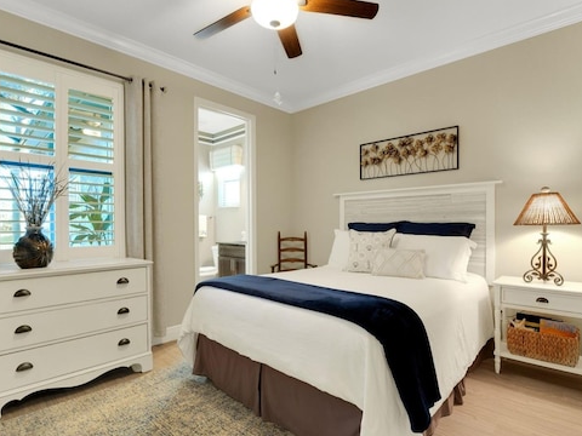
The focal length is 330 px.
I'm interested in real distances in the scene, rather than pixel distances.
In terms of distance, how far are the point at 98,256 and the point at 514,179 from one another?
3.65m

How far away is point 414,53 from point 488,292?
7.60ft

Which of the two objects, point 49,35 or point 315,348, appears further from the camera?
point 49,35

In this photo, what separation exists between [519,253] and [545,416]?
4.15 feet

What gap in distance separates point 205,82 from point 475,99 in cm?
275

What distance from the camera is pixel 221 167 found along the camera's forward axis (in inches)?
238

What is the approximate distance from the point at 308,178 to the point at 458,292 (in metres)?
2.62

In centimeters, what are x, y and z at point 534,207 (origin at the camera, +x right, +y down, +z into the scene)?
(179, -7, 238)

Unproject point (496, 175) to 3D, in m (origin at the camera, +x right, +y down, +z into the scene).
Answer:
(1.82, -0.38, 2.88)

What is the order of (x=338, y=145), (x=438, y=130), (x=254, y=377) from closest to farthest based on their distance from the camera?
(x=254, y=377) → (x=438, y=130) → (x=338, y=145)

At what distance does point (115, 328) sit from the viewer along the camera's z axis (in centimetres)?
251

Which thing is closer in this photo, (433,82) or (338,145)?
(433,82)

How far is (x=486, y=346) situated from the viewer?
2.75 meters

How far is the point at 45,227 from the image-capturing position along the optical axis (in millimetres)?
2633

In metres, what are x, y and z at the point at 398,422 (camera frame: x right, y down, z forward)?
(0.46, 0.88, 1.38)

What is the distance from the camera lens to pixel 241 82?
3.90m

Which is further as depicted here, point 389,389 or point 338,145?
point 338,145

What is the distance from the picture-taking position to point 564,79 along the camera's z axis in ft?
8.34

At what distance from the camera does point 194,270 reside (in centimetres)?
352

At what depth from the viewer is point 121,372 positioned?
2.65m

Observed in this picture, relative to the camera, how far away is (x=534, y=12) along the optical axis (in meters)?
2.55

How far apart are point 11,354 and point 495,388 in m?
3.23

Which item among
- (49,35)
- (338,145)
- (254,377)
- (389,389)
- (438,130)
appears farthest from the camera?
(338,145)
